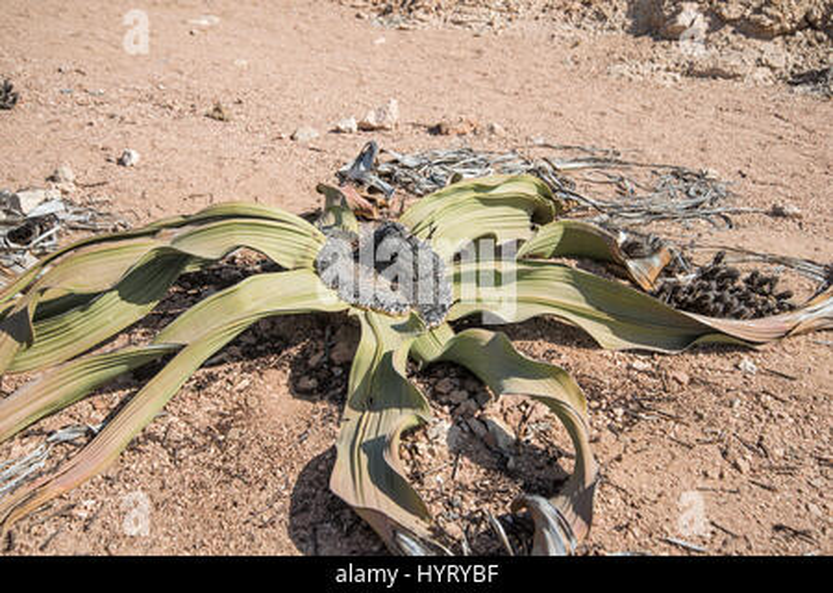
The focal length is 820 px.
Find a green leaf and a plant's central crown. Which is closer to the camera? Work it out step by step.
Green leaf: pixel (380, 432), depth ~ 126.7 cm
Plant's central crown: pixel (385, 271), depth ~ 154.3 cm
Comparison: 126.7 < 154.3
Answer: green leaf
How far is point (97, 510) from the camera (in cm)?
125.4
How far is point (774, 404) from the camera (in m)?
1.395
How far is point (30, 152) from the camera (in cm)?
200.9
